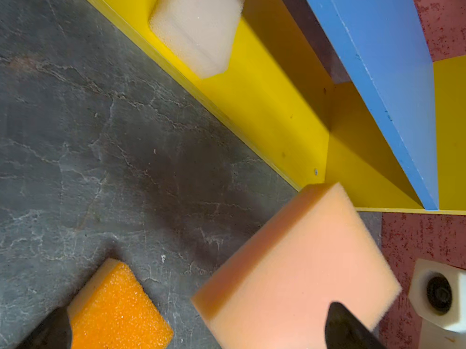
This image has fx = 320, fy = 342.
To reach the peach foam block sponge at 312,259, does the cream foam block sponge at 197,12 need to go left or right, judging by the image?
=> right
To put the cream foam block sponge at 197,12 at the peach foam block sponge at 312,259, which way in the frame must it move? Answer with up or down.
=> down
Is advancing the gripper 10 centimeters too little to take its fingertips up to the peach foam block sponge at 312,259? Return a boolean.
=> False
